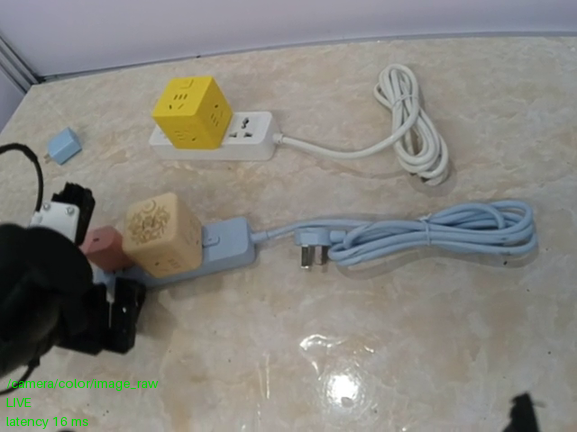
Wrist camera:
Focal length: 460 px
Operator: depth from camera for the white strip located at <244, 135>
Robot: 510 mm
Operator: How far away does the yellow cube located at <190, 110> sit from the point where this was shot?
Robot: 466 mm
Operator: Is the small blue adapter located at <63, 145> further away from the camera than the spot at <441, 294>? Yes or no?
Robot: Yes
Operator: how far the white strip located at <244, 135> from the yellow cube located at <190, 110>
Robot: 72 mm
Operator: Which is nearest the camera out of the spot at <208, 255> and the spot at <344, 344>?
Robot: The spot at <344, 344>
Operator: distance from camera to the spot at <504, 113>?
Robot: 459 mm
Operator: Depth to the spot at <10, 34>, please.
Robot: 750 mm
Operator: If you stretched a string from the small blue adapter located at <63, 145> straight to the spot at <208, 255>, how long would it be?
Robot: 336 mm
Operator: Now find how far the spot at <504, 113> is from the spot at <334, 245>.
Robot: 240 mm
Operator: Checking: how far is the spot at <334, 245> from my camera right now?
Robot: 411 mm
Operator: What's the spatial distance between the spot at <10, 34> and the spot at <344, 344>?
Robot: 808 mm
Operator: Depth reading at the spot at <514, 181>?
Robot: 415 mm
